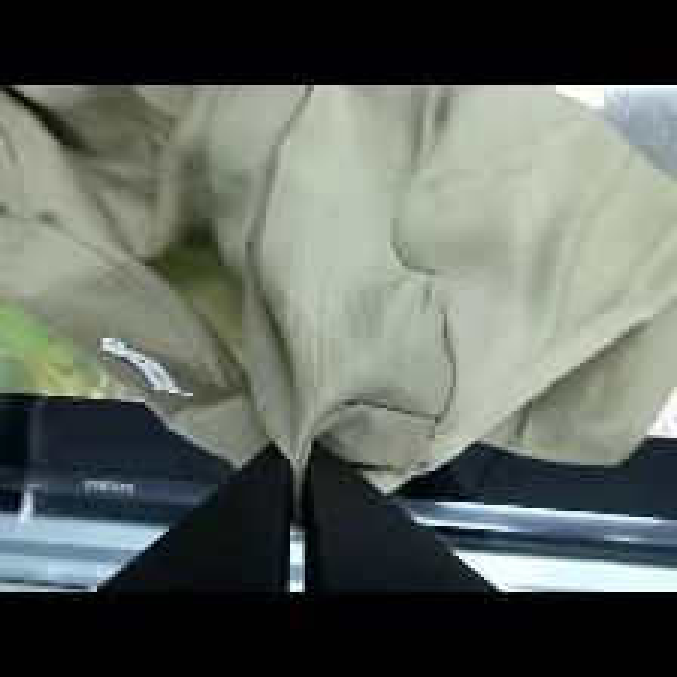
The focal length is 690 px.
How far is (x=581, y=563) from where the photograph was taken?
357 mm

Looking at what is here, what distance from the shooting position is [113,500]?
394 mm

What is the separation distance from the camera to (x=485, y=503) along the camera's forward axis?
36.2 centimetres

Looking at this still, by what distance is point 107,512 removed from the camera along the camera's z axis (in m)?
0.394
